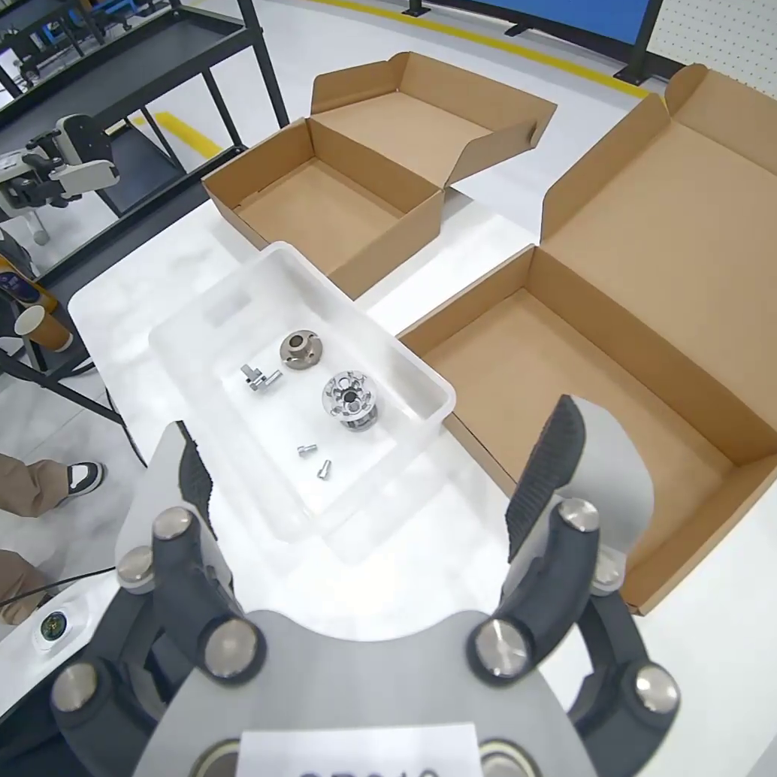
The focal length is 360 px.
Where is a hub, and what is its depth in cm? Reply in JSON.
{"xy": [300, 351], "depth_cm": 44.8}
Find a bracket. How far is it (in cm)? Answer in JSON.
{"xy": [261, 379], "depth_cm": 44.5}
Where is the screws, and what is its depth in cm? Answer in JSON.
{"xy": [325, 470], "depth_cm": 39.9}
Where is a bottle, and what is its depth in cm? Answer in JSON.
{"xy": [10, 279], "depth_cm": 65.5}
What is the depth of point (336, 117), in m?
0.585
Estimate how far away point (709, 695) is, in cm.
28.8
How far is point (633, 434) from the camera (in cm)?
38.0
